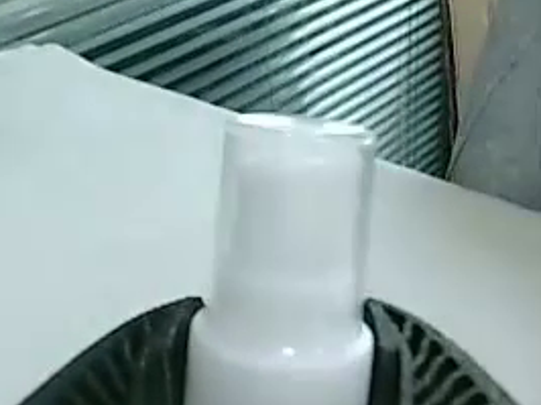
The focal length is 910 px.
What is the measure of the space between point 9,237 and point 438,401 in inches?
19.68

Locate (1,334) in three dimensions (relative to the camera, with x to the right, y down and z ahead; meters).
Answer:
(-0.143, 0.070, 0.497)

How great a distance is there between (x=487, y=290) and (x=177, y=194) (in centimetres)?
21.7

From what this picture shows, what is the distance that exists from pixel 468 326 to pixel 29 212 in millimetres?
294

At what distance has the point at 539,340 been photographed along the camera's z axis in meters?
0.454

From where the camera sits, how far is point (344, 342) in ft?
0.417

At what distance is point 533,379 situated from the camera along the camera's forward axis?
433mm

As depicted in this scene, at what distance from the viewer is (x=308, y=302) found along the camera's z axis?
12.4 cm

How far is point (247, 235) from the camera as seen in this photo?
0.124m

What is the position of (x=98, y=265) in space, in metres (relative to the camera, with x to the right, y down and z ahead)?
(-0.100, 0.037, 0.540)

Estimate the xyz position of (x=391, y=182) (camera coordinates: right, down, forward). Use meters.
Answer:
(0.079, -0.013, 0.595)

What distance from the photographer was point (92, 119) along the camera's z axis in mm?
697

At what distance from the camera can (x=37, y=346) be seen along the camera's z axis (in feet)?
1.596

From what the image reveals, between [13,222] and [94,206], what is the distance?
51 mm

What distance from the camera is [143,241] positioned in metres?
0.555

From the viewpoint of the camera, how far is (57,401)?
0.109m
